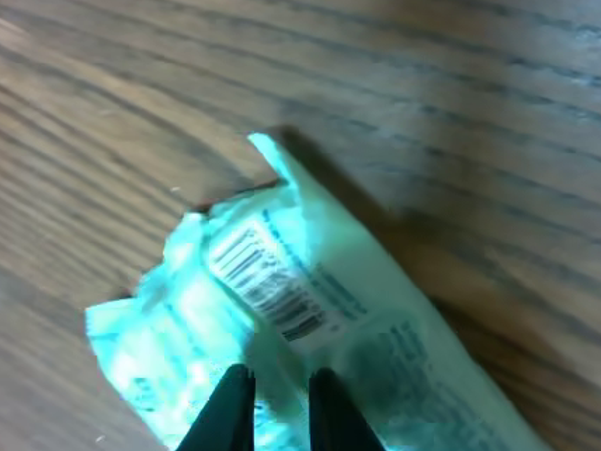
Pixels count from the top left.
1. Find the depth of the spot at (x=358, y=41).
approx. 90 millimetres
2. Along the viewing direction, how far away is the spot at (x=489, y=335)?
approx. 99 millimetres
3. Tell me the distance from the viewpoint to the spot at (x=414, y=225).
approx. 97 millimetres
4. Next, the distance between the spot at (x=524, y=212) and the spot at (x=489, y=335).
approx. 28 millimetres
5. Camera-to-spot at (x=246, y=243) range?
approx. 93 millimetres
